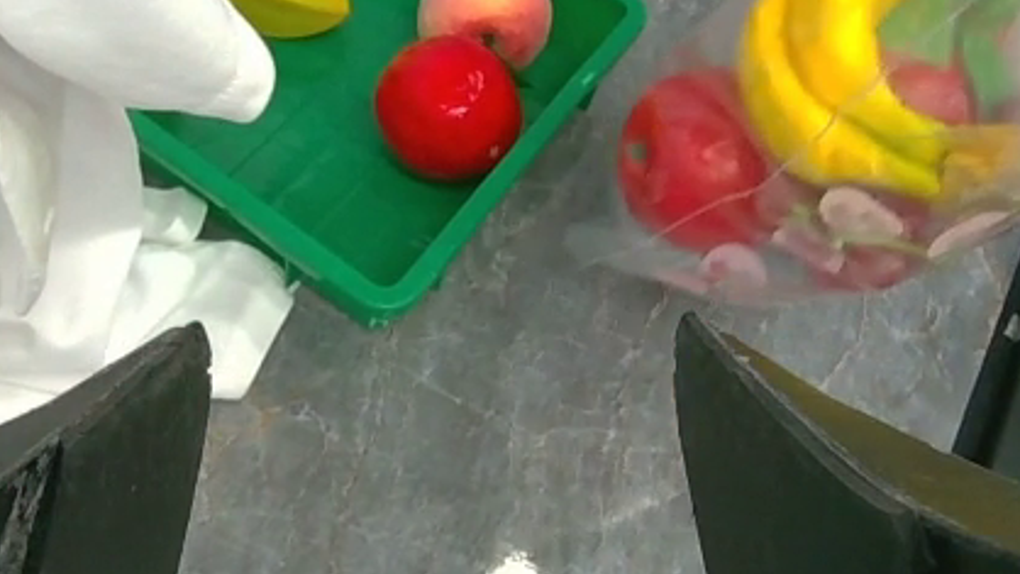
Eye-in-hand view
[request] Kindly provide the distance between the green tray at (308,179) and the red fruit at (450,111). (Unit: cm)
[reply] roughly 9.4 cm
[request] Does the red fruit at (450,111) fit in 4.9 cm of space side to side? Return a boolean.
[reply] false
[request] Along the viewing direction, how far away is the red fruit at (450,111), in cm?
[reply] roughly 47.3 cm
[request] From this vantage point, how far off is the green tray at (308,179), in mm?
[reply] roughly 518 mm
